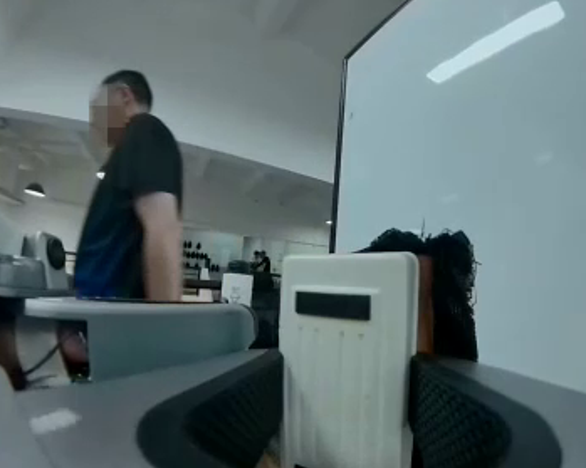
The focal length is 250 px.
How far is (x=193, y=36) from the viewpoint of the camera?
2.189 m

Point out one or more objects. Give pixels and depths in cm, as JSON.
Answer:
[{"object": "white eraser", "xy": [345, 379], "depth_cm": 8.0}]

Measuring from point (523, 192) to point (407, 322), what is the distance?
0.249 metres

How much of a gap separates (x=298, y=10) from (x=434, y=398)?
9.719ft

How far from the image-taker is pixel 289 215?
5.456m

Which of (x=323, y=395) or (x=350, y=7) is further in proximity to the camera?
(x=350, y=7)

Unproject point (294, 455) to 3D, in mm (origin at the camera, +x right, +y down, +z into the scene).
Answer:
(-3, 92, 87)

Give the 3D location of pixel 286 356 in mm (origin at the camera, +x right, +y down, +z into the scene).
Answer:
(-4, 48, 95)

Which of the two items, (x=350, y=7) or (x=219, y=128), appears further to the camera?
(x=219, y=128)

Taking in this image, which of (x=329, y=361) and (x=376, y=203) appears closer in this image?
(x=329, y=361)

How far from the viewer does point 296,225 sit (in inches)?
219.39

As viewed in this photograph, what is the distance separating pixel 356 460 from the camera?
0.240 ft

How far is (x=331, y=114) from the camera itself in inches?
116.43

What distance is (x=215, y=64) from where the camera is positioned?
7.838 feet

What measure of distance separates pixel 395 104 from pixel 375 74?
0.434 feet

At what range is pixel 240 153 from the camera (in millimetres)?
2737

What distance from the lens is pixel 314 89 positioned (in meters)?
2.777

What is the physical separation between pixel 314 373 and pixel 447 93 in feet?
1.322
